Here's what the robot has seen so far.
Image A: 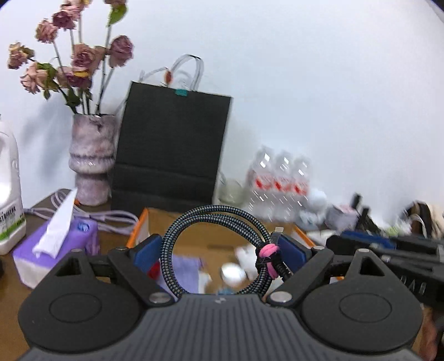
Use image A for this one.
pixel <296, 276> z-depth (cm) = 7.1
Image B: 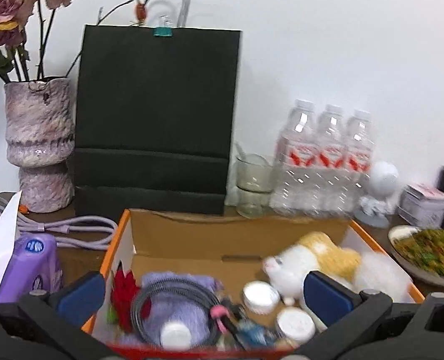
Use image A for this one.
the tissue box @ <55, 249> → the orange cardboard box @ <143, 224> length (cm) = 17.0
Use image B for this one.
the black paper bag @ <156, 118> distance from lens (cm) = 47.0
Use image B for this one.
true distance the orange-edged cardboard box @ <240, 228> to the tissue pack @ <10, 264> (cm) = 29.2
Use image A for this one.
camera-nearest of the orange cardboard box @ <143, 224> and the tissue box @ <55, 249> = tissue box
